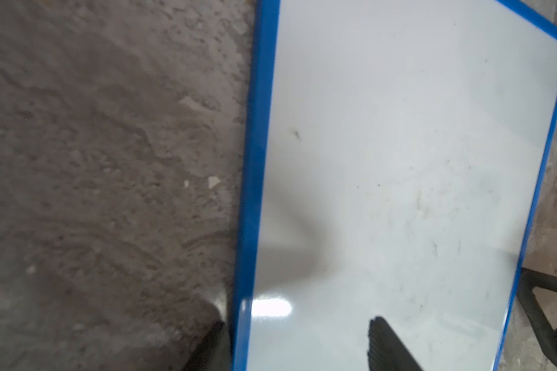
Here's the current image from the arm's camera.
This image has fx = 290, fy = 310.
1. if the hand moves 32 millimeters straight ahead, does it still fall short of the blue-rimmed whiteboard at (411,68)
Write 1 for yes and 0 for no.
1
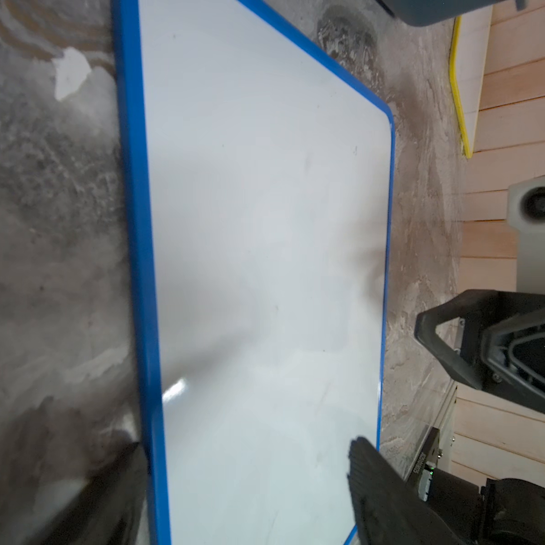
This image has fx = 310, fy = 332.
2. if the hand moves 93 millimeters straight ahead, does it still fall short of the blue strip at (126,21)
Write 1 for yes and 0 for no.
0
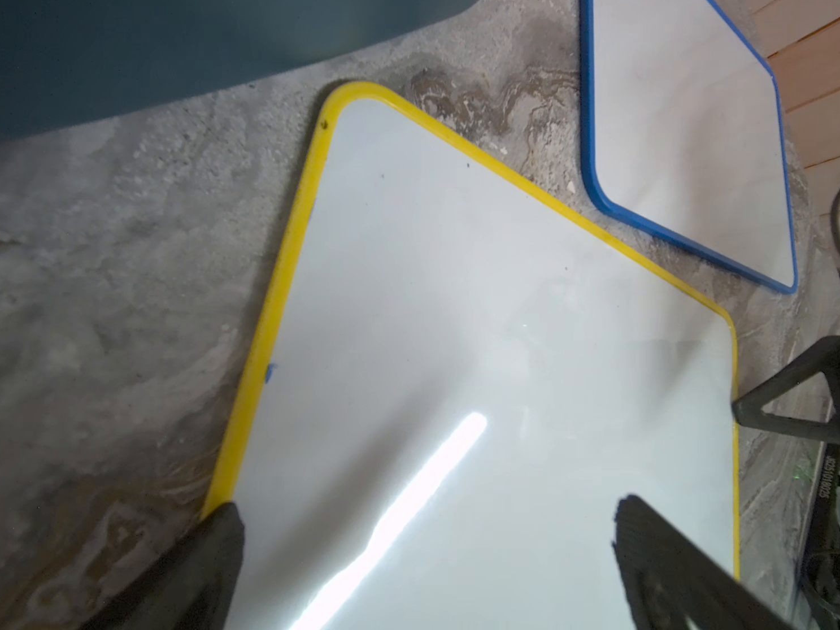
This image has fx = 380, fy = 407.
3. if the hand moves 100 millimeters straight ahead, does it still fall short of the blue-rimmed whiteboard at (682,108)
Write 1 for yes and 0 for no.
1
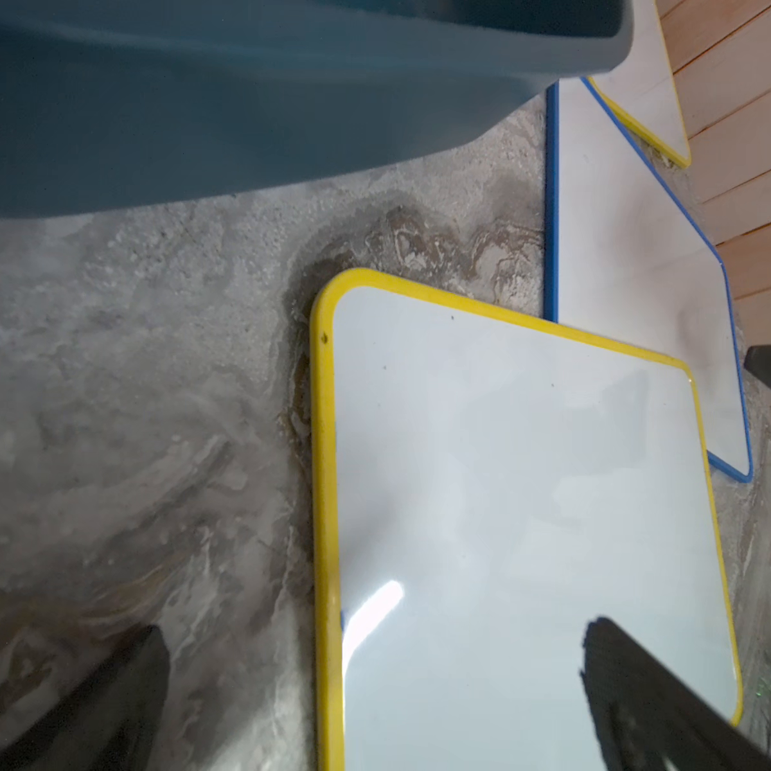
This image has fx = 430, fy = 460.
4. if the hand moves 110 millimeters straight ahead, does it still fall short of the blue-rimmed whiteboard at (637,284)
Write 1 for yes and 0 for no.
1
